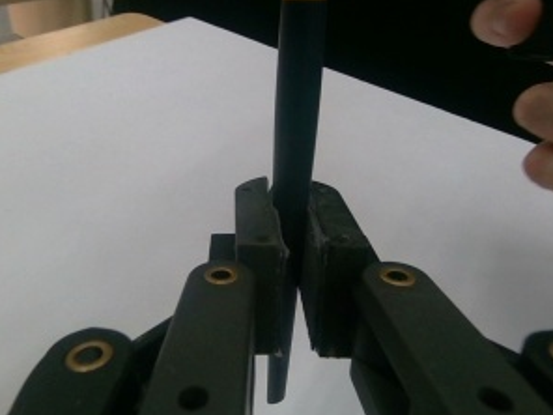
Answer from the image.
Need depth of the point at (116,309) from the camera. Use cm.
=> 19.8 centimetres
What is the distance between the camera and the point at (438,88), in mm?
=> 714 millimetres
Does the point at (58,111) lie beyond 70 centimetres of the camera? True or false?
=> False
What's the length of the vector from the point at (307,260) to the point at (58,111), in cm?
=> 30.5 centimetres
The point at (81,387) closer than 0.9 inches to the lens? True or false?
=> False
